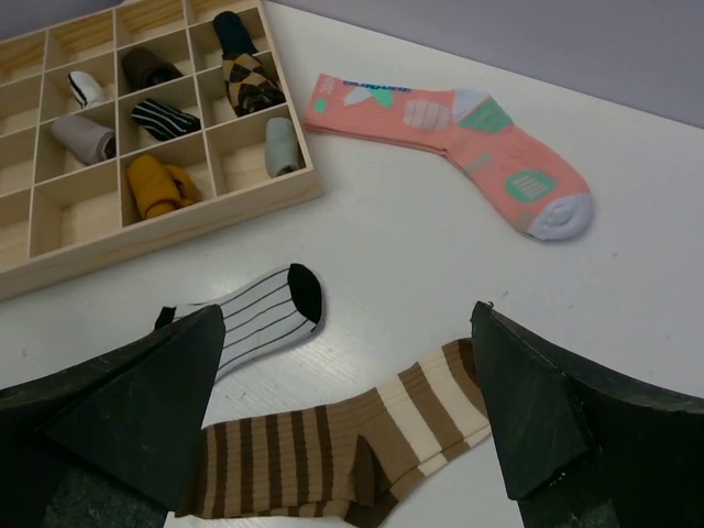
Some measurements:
With y measured downward from the top of the image, whose center has the lower y number, the white sock near [272, 312] or the brown striped sock near [345, 459]?
The white sock.
Quick one, camera's view: which side of the white sock near [272, 312] is closer to the gripper, right or left?
Right.
Would a small rightward shift of the gripper, as seen by the wrist camera, take it away from or toward the white sock near [272, 312]?
Away from.
